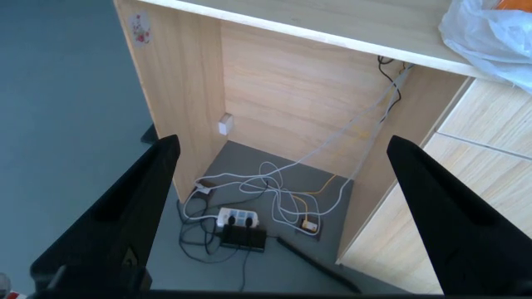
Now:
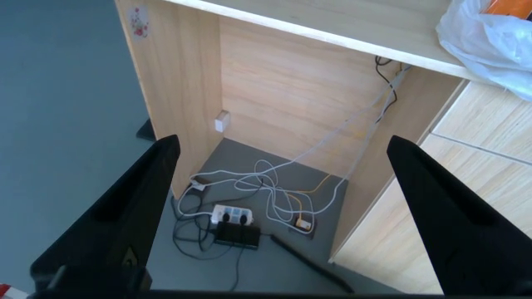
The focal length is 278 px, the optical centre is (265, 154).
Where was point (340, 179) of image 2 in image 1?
[345, 180]
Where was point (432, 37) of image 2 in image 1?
[436, 36]
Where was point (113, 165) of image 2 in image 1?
[119, 170]
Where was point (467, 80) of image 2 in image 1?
[472, 78]
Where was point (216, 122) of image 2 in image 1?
[220, 125]
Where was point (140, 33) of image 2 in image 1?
[142, 39]
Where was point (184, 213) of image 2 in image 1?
[189, 217]
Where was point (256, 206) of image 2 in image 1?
[261, 208]
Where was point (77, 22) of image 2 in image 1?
[81, 29]
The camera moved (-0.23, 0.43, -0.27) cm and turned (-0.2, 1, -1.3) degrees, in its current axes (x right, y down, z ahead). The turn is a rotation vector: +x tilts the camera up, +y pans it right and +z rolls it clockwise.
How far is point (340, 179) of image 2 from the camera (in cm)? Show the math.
Match in image 1: (345, 180)
Lens distortion: small
Without the rotation = (345, 180) rotated by (0.2, -1, 1.3) degrees = (339, 181)
Parallax in y = 181 - 179 = 2 px, too small to triangulate
Estimated depth ~ 139.1 cm
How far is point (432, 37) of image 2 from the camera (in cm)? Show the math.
Match in image 1: (436, 36)
Lens distortion: small
Without the rotation = (436, 36) rotated by (0.2, -1, 1.3) degrees = (432, 40)
Parallax in y = 40 - 37 = 3 px, too small to triangulate
Estimated depth ~ 51.9 cm
